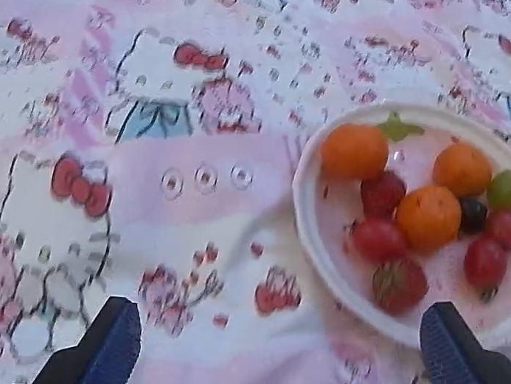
If the image were flipped left-to-right, on which side of the green grape located at (506, 188) would the strawberry located at (398, 283) be, right or left? right
Trading the positions of the strawberry located at (398, 283) and the green grape located at (506, 188), which of them, the green grape located at (506, 188) or the strawberry located at (398, 283), moves to the left? the green grape
